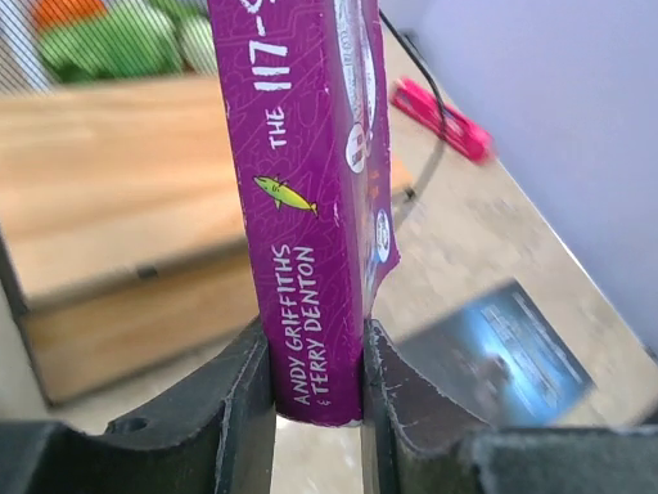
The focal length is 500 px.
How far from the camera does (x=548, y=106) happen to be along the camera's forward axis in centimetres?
72.5

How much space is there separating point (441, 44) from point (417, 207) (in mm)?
381

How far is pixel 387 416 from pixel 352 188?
4.8 centimetres

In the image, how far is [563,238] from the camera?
749mm

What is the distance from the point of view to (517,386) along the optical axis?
0.518 meters

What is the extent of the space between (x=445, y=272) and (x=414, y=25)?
528 millimetres

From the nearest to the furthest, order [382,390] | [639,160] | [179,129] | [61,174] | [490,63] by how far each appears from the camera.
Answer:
[382,390]
[61,174]
[179,129]
[639,160]
[490,63]

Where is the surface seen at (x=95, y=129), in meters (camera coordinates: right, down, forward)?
(-0.155, -0.078, 0.338)

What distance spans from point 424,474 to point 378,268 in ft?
0.361

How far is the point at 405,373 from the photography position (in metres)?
0.099

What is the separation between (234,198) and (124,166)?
0.239ft

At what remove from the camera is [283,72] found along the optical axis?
0.096 meters

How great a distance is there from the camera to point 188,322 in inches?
17.58

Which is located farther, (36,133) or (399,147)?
(399,147)

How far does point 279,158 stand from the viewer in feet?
0.332

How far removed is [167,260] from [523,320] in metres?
0.428

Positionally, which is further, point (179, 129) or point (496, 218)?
point (496, 218)

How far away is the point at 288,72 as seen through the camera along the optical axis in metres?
0.095

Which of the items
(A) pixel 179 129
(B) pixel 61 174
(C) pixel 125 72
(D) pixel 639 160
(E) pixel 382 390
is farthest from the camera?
(D) pixel 639 160

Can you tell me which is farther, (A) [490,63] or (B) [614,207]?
(A) [490,63]

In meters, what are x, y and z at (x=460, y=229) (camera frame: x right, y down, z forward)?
(0.174, -0.023, 0.655)

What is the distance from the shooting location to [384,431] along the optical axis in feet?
0.243

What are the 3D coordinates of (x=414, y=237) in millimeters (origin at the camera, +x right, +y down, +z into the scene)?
(106, -12, 619)
